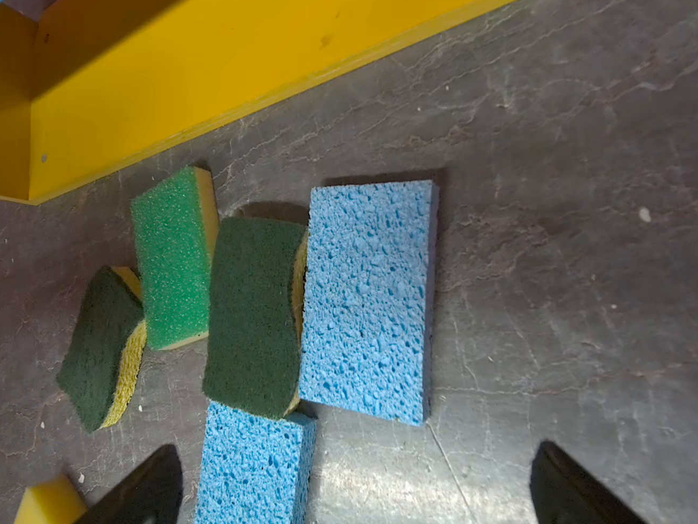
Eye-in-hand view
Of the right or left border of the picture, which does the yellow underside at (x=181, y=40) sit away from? Right
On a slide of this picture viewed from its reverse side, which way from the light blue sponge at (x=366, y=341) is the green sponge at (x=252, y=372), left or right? Right
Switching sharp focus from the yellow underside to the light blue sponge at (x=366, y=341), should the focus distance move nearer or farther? Nearer
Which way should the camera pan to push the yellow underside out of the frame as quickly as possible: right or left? Right
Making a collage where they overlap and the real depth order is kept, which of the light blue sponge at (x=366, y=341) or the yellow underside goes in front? The light blue sponge
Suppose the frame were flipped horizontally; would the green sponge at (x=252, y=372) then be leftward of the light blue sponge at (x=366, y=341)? No
